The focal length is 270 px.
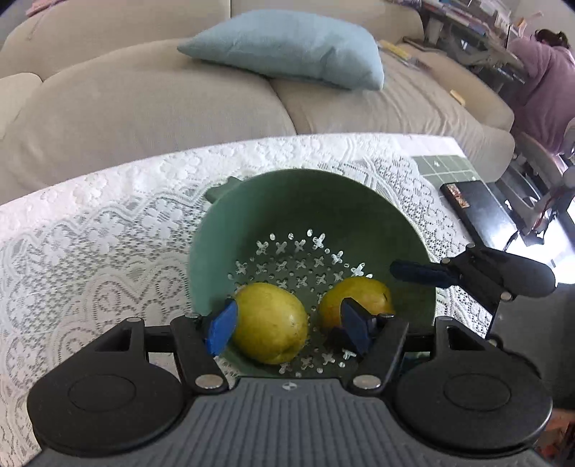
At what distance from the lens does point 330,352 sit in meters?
0.237

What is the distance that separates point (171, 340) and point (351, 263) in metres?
0.234

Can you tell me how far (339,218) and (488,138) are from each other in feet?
2.787

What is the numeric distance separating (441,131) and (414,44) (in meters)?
0.777

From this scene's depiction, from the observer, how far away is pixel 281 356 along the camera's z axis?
189 millimetres

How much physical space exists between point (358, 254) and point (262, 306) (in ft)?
0.456

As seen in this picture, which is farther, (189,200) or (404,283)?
(189,200)

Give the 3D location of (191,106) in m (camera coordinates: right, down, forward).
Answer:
(-0.174, -0.239, 0.414)

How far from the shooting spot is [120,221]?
27.5 centimetres

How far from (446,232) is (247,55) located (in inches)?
19.95

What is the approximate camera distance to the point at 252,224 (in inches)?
10.18

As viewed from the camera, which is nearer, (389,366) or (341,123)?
(389,366)

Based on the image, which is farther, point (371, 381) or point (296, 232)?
point (296, 232)

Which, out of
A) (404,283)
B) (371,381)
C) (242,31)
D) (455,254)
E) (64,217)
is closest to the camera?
(371,381)

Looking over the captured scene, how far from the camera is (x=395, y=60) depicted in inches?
29.54

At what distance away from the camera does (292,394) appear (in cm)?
5.6

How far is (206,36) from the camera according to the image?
435mm

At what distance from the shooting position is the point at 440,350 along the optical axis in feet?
0.224

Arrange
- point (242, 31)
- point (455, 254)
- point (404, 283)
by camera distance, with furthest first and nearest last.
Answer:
point (242, 31), point (455, 254), point (404, 283)

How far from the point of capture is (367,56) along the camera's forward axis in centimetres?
46.2

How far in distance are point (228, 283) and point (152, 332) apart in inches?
6.11

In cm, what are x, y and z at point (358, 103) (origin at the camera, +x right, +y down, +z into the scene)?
(15.4, -30.1, 52.2)

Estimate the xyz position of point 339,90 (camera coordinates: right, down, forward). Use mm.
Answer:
(113, -335, 527)
